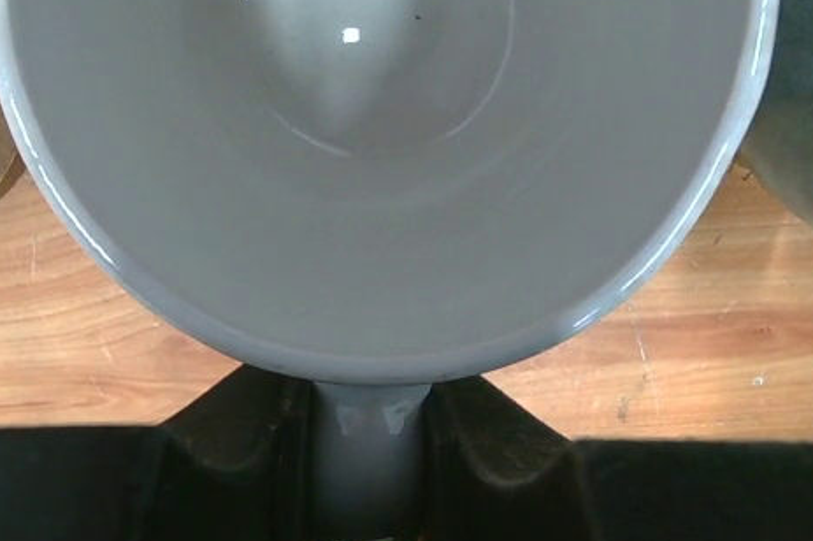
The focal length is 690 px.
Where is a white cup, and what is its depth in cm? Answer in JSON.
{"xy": [383, 88], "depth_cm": 13.7}
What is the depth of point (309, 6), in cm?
13.3
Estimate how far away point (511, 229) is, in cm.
9.4
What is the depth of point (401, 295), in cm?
8.8
